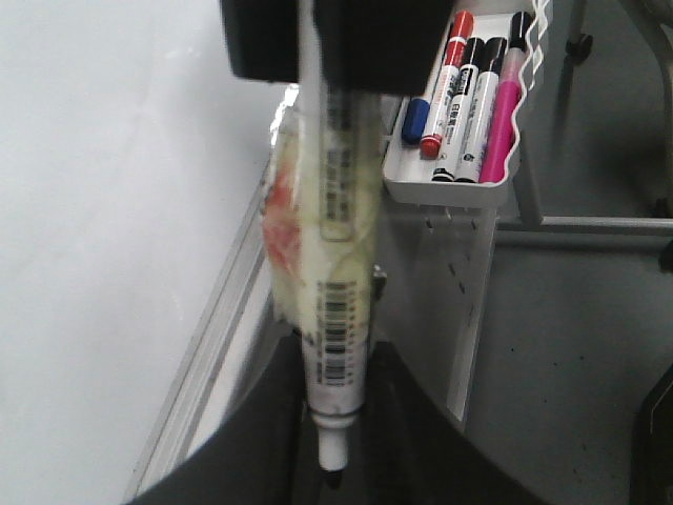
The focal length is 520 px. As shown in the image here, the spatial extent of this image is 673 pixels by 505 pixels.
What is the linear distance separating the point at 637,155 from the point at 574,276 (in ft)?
0.998

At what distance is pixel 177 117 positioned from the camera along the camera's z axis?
180 millimetres

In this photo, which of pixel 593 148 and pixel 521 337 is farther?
pixel 593 148

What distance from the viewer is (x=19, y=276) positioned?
0.146 meters

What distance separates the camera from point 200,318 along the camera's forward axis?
0.162 metres

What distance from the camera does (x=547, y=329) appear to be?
0.935 metres

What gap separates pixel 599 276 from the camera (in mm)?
955

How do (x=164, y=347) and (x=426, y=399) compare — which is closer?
(x=426, y=399)

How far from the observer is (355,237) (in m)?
0.091

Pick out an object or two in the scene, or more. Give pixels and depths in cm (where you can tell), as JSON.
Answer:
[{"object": "white wire tray", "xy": [447, 195]}, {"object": "pen", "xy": [335, 306], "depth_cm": 9.5}]

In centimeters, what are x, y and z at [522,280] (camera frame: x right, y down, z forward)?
(35.6, 9.4, 100.2)

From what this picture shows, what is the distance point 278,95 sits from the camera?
20.1 centimetres

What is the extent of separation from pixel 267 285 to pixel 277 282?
0.215 ft

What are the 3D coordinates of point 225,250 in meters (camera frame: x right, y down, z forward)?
(-0.037, 0.006, 0.172)

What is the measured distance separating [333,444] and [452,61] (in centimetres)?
37.2

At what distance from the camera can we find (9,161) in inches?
6.07

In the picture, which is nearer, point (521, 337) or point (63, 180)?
point (63, 180)

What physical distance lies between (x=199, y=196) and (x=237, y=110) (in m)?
0.038
